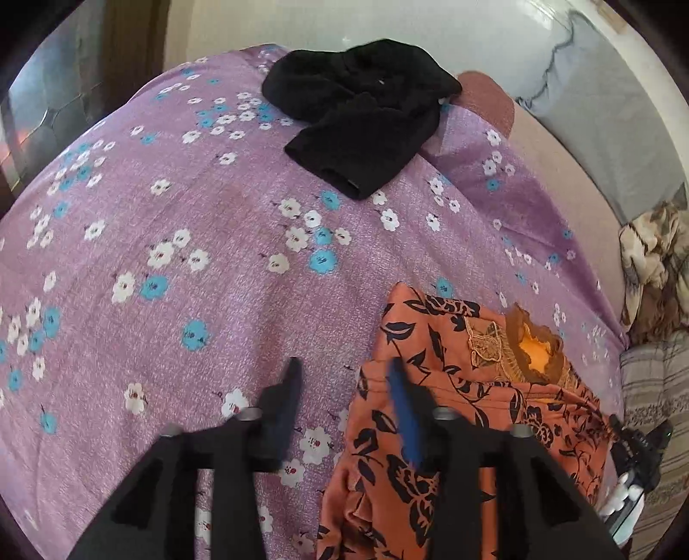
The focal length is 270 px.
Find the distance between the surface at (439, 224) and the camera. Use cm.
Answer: It's about 31.2 centimeters away.
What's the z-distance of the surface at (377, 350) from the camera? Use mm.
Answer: About 192 millimeters from the camera.
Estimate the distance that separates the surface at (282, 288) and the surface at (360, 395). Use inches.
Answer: ~3.9 inches
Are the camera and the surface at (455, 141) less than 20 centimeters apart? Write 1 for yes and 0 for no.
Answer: 0
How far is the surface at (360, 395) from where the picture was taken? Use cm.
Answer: I'd estimate 16.6 centimeters.
